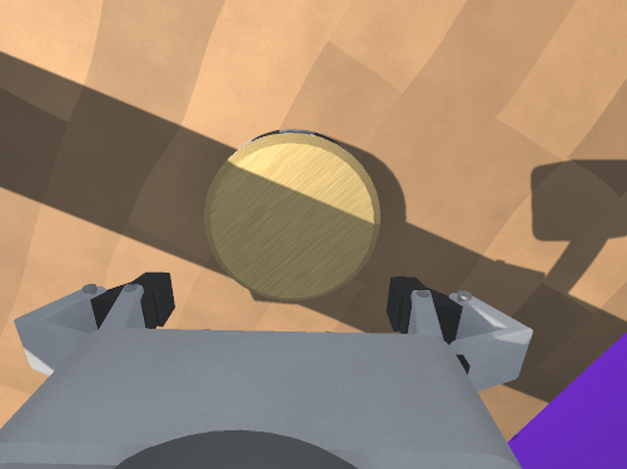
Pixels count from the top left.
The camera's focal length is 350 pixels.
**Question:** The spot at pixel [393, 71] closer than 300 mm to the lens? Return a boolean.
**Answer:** true

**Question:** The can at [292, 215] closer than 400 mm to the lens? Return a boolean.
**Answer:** true

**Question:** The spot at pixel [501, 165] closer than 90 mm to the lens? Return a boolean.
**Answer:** false

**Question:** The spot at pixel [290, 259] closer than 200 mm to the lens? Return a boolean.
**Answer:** true

